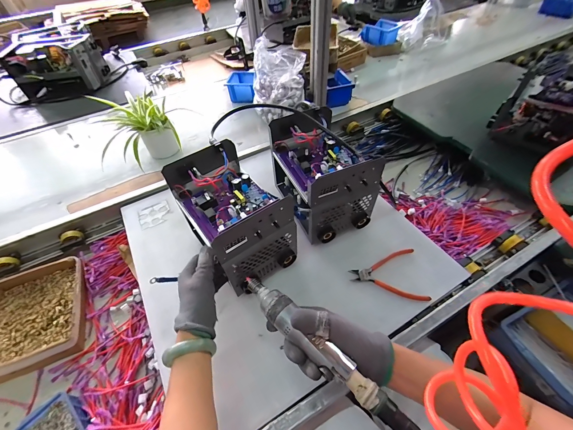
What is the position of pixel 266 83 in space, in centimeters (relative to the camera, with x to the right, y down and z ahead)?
(-6.3, -40.9, 83.9)

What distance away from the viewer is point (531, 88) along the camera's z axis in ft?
2.150

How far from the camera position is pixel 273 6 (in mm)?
565

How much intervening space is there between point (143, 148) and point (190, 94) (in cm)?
56.2

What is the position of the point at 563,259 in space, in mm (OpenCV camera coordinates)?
(560, 90, 546)

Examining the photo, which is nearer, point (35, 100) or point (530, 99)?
point (530, 99)

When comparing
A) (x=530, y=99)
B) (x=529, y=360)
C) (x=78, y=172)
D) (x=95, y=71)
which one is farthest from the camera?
(x=95, y=71)

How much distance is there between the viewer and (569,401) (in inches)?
17.21

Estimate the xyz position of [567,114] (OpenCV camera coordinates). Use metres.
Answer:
(0.660, -0.237, 0.632)

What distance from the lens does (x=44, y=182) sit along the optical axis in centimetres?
79.9

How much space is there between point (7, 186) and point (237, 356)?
2.884 feet

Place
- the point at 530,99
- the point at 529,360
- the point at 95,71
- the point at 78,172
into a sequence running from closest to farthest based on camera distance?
the point at 529,360 < the point at 530,99 < the point at 78,172 < the point at 95,71

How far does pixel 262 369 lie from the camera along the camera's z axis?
456 millimetres

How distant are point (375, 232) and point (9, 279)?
839mm

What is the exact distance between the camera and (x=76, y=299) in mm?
582

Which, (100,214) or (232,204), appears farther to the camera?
(100,214)

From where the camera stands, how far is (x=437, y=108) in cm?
83.4

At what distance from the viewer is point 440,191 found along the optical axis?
775mm

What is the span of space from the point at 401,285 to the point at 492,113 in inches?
22.76

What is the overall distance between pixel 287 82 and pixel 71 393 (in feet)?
2.880

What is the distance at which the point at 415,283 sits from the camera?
524 mm

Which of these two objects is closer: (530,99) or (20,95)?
(530,99)

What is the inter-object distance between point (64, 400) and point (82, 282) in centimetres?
24.2
